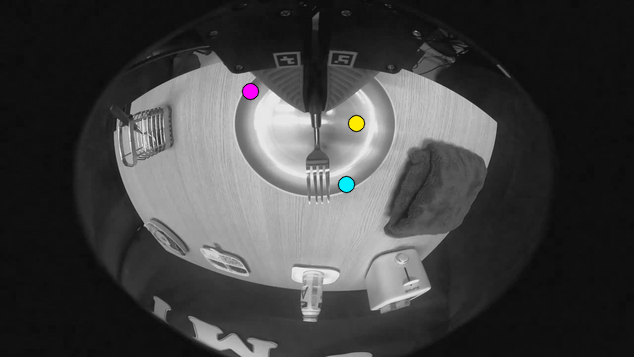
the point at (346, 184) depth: 20 centimetres
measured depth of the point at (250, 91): 15 centimetres
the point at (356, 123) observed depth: 18 centimetres
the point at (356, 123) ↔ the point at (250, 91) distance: 13 centimetres
